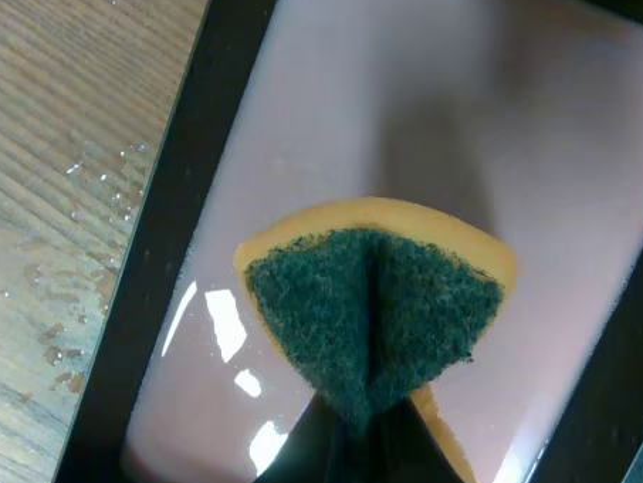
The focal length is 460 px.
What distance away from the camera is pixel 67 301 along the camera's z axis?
0.202 metres

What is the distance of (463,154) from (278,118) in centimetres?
7.3

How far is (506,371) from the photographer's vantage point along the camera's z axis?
0.188 metres

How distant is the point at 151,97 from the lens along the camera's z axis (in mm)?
185

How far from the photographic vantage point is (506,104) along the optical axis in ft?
0.563

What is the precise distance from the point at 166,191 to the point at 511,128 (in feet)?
0.422

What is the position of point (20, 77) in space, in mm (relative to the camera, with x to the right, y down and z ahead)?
(-117, -64, 188)

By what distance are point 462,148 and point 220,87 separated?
9.2 cm

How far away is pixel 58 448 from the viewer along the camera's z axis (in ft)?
0.701

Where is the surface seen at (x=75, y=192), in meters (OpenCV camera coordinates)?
(-0.099, -0.020, 0.194)

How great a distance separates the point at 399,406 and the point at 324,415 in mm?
13

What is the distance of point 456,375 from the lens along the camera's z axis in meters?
0.190

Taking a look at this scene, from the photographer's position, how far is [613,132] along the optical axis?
170 millimetres

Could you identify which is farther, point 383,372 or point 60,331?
point 60,331

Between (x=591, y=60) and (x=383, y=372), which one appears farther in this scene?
(x=591, y=60)

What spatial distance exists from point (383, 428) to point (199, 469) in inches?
6.48

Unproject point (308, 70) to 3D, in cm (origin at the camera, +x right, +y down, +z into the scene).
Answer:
(-0.5, -6.5, 17.6)

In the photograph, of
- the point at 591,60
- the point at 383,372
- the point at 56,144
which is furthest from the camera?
the point at 56,144

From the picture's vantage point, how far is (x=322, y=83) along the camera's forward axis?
0.579 ft

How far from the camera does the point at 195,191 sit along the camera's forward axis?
17.4 cm

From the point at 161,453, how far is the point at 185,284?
0.252ft

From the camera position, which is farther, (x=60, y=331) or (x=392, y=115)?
(x=60, y=331)

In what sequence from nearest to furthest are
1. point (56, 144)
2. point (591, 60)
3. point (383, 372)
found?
point (383, 372) → point (591, 60) → point (56, 144)
